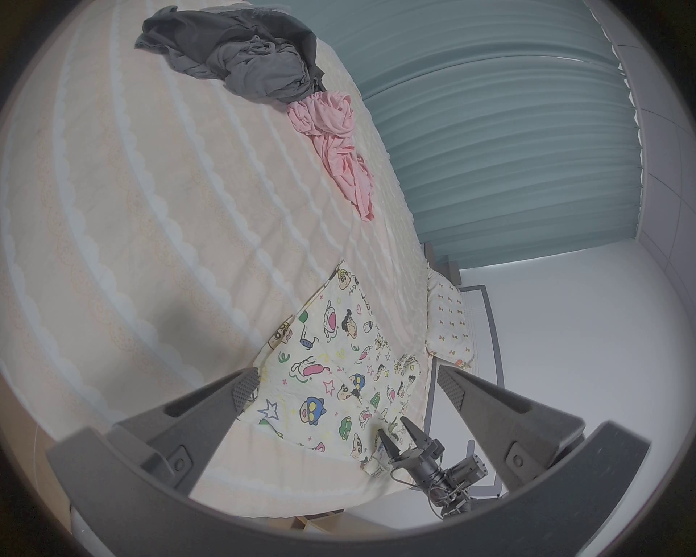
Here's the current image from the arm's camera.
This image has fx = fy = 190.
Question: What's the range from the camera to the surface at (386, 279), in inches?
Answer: 22.3 in

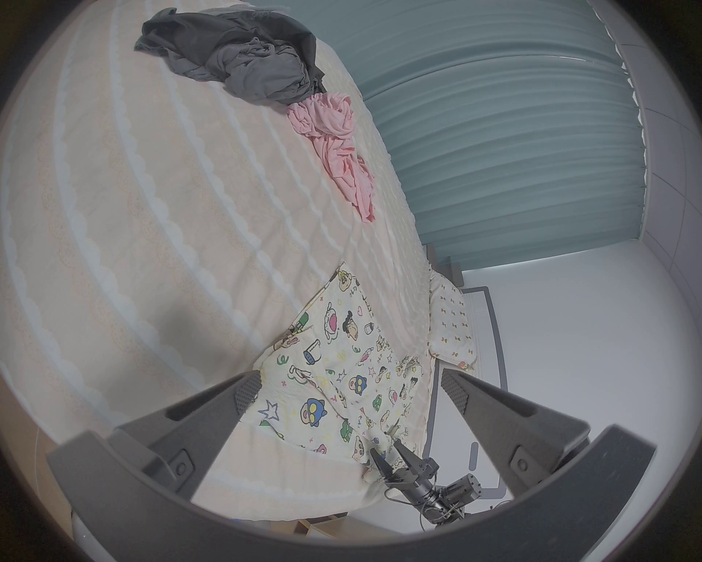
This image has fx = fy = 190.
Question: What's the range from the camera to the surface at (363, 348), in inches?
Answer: 15.1 in

